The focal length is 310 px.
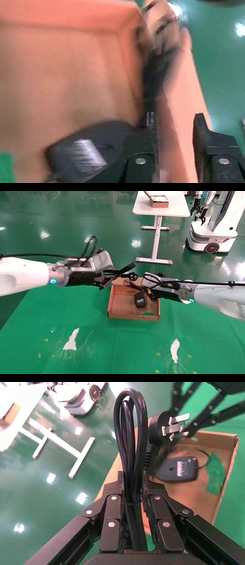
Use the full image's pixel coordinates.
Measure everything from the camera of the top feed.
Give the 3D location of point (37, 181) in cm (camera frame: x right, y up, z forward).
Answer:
(-7.4, -8.0, 27.3)

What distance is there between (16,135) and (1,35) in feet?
0.322

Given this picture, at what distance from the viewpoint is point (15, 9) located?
30.9 centimetres

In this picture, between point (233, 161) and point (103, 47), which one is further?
point (103, 47)

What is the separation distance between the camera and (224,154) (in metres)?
0.108

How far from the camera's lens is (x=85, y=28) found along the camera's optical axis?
35.8 cm

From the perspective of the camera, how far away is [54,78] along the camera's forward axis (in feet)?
1.042

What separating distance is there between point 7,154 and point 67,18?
0.152 metres

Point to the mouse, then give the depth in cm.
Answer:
[85, 152], 29.0 cm

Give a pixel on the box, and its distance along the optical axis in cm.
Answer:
[33, 51], 31.7 cm

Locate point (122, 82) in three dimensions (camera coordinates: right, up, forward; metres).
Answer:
(0.001, 0.010, 0.357)

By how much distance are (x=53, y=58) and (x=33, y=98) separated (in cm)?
5.0

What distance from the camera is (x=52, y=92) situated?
310mm

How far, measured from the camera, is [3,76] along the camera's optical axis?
0.962ft

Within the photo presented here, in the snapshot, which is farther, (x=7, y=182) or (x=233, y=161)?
(x=7, y=182)

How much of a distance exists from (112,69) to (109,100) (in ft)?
0.131

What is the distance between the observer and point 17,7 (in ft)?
1.011

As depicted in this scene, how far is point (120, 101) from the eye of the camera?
34.6cm
